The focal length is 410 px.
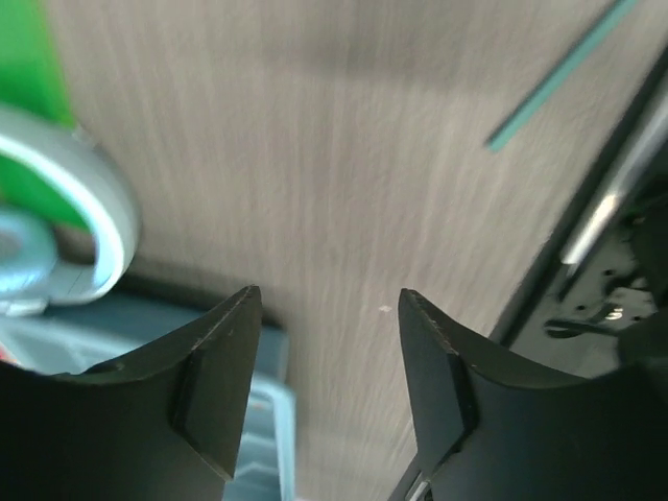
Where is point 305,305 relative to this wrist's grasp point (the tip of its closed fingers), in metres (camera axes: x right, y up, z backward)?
(-0.026, -0.035, -0.243)

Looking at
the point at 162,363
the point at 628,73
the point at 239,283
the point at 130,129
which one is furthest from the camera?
the point at 239,283

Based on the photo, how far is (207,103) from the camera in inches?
10.54

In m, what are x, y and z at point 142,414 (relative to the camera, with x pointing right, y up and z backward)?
(-0.029, -0.025, -0.061)

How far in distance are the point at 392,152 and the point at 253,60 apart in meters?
0.102

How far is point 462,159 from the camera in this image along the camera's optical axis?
0.832 feet

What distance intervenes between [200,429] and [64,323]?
340mm

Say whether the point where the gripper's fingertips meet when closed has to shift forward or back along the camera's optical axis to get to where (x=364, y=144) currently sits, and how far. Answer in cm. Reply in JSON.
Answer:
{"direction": "forward", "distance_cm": 11.3}

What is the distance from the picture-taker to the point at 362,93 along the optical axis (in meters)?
0.240

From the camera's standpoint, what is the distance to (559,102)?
219mm

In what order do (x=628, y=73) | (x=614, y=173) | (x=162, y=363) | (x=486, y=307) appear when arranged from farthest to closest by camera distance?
(x=486, y=307) → (x=614, y=173) → (x=628, y=73) → (x=162, y=363)

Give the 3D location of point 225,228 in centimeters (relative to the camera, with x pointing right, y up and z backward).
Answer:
(-9.2, 1.9, -34.4)

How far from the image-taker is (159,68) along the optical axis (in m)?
0.258

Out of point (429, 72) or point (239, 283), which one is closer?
point (429, 72)

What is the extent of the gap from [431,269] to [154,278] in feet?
0.916

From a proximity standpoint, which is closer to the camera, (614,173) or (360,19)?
(360,19)

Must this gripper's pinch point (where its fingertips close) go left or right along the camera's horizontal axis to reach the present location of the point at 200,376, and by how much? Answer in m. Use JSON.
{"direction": "left", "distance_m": 0.026}

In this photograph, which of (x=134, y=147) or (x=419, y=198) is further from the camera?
(x=134, y=147)

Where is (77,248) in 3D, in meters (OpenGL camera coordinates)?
(-0.262, 0.001, -0.412)

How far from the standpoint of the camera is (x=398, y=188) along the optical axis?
0.279 m

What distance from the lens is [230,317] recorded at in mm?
112

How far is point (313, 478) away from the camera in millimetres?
753

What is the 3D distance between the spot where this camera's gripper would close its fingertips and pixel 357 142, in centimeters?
14.4

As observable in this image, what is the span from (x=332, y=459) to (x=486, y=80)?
0.627 m

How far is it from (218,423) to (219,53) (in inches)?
8.60

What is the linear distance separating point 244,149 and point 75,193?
12.2 cm

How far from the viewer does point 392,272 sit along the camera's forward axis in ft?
1.101
